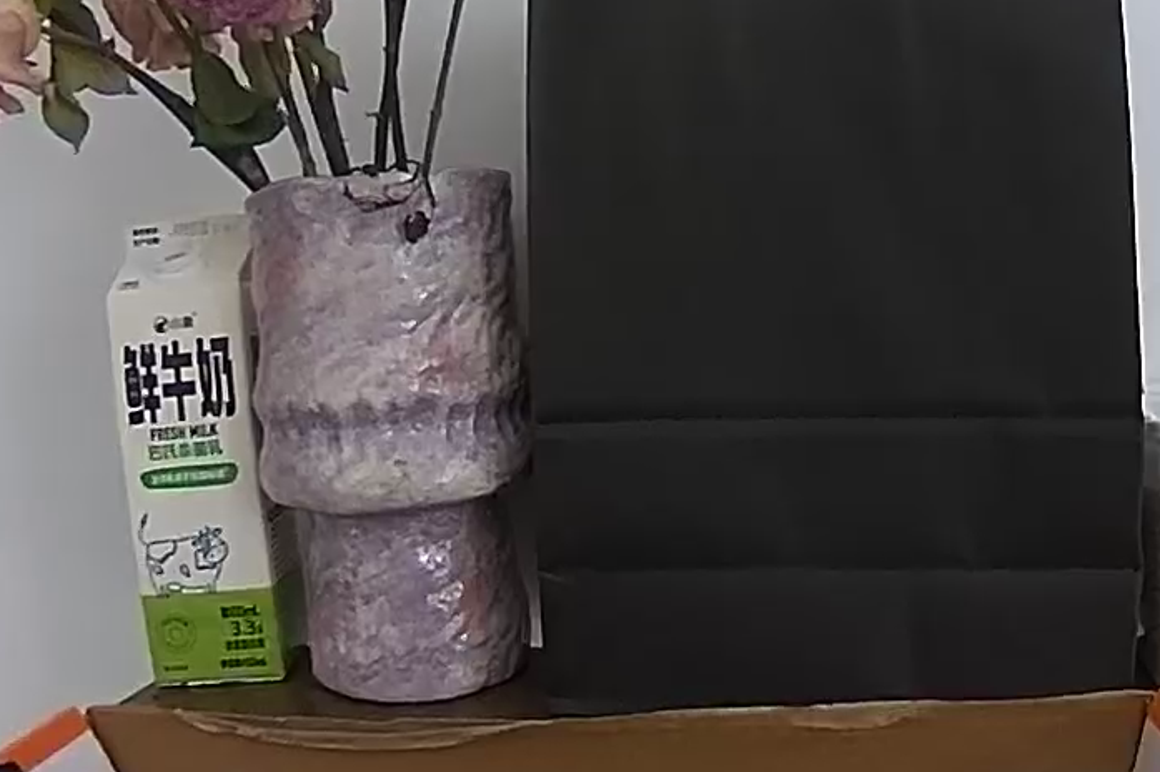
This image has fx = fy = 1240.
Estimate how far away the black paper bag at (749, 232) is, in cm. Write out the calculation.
Physical span ≈ 24.8 cm
Opposite edges: (530, 237), (1132, 225)
Apparent span = √((1132 − 530)² + (237 − 225)²) = 602 px
Depth = focal length × physical span / apparent span = 1240 × 24.8 / 602 = 51.1 cm
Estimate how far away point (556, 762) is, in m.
0.346
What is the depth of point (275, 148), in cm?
55.7
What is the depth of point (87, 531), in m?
0.708
